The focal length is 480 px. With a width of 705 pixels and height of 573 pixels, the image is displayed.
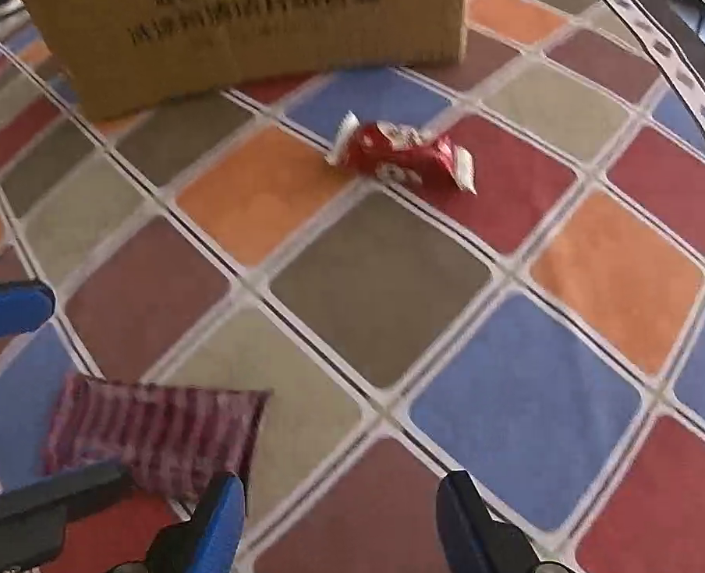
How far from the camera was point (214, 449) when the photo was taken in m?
0.15

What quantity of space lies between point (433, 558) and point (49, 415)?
166 millimetres

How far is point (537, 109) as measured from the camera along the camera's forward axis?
233mm

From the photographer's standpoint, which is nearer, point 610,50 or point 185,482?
point 185,482

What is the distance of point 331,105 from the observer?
24.6 centimetres

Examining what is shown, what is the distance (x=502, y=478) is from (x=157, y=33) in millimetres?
264

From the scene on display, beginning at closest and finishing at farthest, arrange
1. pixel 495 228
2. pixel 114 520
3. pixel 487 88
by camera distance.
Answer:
pixel 114 520, pixel 495 228, pixel 487 88

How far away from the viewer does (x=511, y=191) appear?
8.08 inches

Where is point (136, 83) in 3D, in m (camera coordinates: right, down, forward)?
(-0.124, -0.124, 0.245)

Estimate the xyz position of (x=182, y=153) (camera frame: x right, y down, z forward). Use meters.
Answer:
(-0.090, -0.074, 0.241)

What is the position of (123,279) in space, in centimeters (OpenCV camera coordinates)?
(-10.4, -0.6, 20.3)

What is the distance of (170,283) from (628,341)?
0.624 ft

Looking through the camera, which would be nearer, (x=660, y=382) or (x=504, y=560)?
(x=504, y=560)

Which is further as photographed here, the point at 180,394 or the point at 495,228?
the point at 495,228

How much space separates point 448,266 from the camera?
0.19m

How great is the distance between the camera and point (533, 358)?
6.50 inches

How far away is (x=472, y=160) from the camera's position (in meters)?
0.22

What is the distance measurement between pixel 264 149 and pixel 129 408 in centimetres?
14.1

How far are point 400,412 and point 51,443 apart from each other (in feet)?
0.47

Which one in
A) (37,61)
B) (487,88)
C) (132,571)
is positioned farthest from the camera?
(37,61)

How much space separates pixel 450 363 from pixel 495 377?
17mm

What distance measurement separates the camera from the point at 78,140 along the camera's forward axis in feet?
0.88

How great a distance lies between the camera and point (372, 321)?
0.589 ft
